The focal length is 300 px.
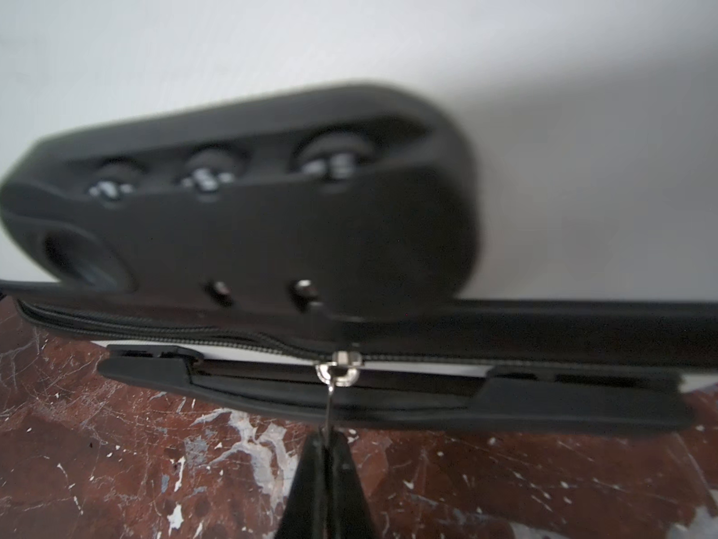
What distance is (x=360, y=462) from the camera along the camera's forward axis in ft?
0.530

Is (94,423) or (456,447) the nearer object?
(456,447)

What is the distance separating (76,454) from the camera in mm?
183

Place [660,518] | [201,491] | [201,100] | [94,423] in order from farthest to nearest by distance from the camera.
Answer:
[94,423] > [201,491] > [660,518] > [201,100]

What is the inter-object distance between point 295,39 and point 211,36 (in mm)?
12

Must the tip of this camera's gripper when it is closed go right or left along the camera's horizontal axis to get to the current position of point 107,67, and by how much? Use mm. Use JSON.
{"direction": "left", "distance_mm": 25}

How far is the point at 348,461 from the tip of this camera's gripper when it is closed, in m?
0.019

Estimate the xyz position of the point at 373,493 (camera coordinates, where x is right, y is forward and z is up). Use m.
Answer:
(0.006, 0.154, -0.105)

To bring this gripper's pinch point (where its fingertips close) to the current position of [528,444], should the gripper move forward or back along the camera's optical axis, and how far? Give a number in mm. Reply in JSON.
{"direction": "forward", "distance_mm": 65}

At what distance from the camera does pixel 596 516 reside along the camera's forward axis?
0.465 ft

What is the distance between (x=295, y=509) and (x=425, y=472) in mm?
115

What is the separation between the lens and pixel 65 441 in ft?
0.621

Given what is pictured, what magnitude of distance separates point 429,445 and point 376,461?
2.9 centimetres

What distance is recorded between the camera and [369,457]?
16.2cm

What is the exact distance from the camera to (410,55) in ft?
0.137

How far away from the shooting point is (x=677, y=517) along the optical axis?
13.9cm

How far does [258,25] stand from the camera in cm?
3.9

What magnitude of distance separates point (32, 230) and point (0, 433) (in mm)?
284

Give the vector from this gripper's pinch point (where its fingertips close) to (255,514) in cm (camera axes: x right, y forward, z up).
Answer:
(-4.2, 6.2, -7.1)

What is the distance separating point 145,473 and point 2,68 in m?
0.211

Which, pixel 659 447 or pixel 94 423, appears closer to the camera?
pixel 659 447

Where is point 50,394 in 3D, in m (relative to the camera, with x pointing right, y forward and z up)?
(-0.246, 0.211, -0.093)

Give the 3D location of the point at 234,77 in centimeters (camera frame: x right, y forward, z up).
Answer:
(-1.8, 4.3, 2.6)

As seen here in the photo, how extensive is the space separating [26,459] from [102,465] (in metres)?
0.070

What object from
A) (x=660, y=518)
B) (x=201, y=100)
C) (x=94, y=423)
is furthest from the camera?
(x=94, y=423)

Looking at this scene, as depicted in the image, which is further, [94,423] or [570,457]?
[94,423]

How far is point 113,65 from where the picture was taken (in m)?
0.042
